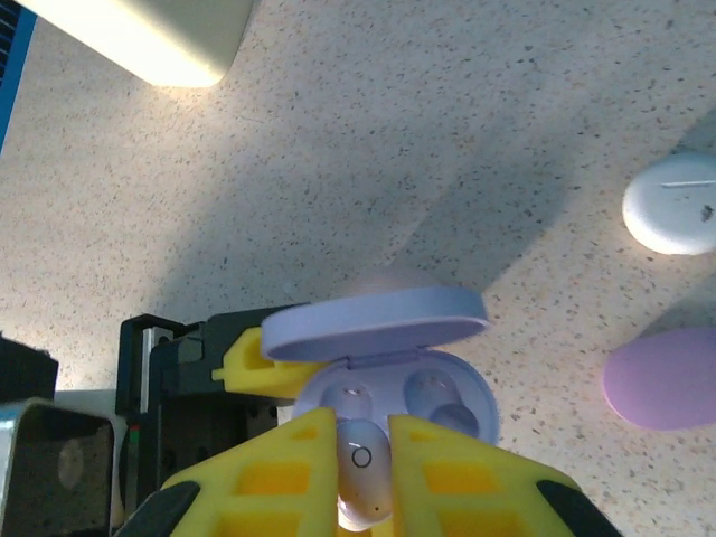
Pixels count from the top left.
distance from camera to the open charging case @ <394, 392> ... 12.4 cm
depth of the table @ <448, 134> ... 28.0 cm
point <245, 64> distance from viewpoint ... 37.2 cm
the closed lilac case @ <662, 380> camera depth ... 18.8 cm
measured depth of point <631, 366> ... 19.5 cm
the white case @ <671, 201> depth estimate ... 20.3 cm
